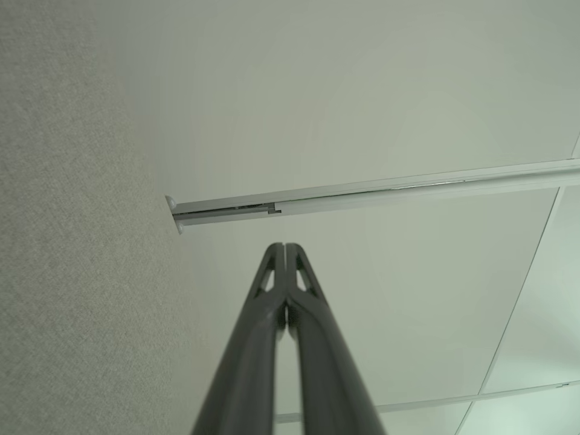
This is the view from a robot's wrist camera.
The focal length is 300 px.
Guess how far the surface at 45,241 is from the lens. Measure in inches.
It's about 7.2in away.

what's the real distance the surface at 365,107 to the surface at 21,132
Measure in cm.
About 50.9cm.

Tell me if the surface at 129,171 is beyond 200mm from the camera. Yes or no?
yes

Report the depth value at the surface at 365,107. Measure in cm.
I'd estimate 55.6cm.

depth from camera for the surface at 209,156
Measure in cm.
Approximately 59.5cm.

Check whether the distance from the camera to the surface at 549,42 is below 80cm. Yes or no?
yes

